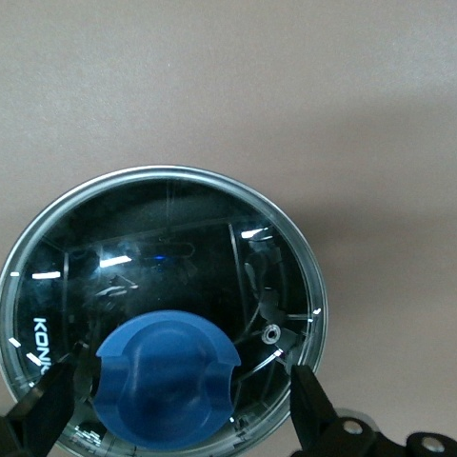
**Give the pixel coordinates of a blue knob.**
x=168, y=379

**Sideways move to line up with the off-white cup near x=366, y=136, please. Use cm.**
I don't see any off-white cup in this image.

